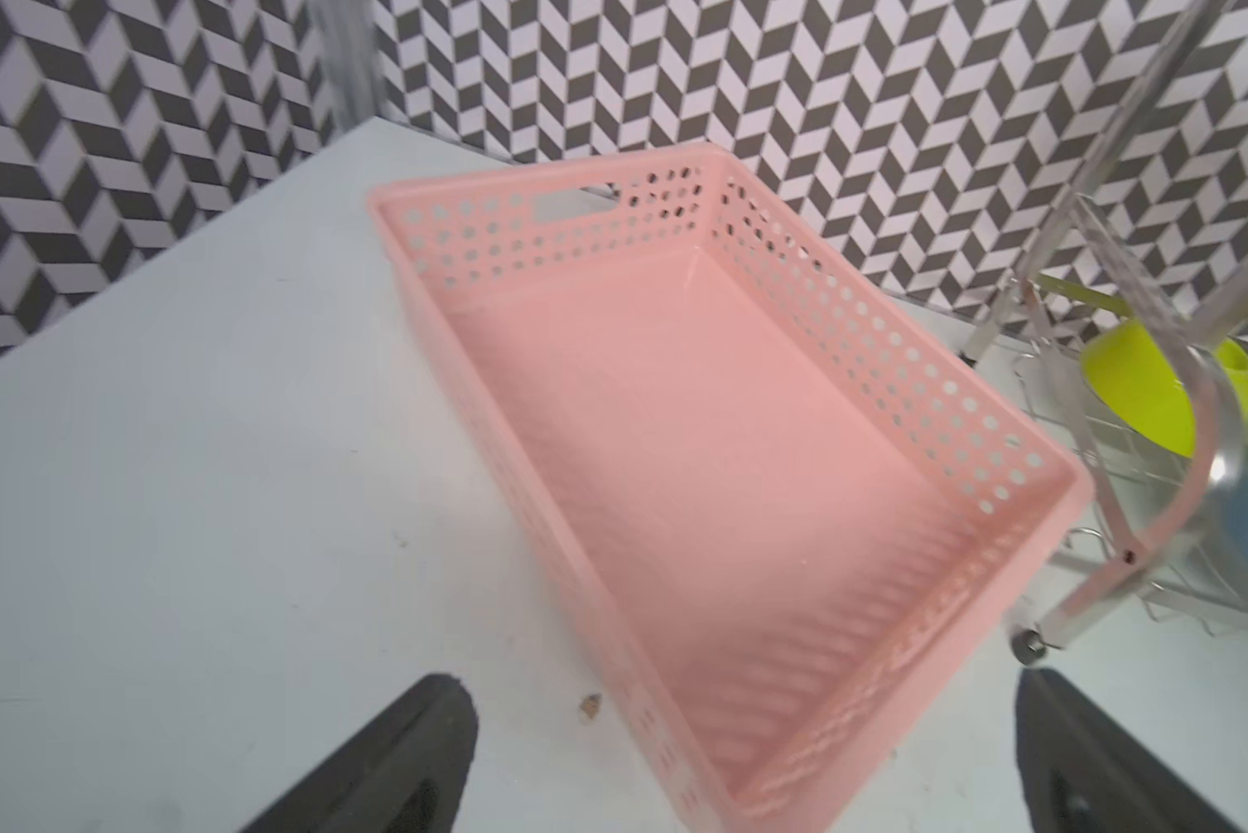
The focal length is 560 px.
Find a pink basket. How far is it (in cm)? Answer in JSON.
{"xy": [791, 506], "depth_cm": 33.2}
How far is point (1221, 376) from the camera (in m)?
0.244
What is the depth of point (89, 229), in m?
0.359
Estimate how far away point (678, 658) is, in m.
0.259
